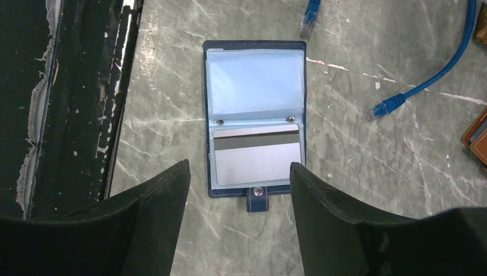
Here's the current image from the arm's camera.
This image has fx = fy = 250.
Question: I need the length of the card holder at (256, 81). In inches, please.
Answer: 6.7 in

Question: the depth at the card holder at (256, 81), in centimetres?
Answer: 24.1 cm

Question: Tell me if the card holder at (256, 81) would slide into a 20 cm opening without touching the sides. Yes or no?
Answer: Yes

